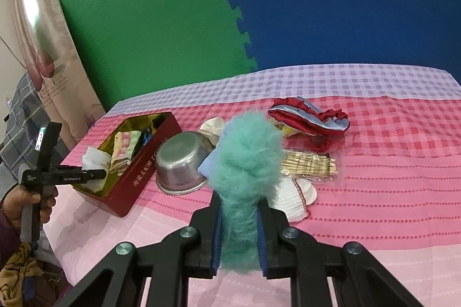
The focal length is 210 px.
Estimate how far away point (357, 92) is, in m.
0.373
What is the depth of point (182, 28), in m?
0.554
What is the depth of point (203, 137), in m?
0.334
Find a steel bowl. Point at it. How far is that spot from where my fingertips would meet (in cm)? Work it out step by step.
Where the fingertips would meet: at (239, 192), depth ≈ 12.9 cm
Steel bowl: at (180, 157), depth ≈ 30.8 cm
Ahead = object depth − fingertip depth = 30.8 − 12.9 = 17.9 cm
Right of the fingertips ≈ -8.8 cm
Down from the fingertips ≈ 0.0 cm
Straight-line distance = √(ahead² + right² + down²) = √(17.9² + (-8.8)² + 0.0²) = 19.9 cm
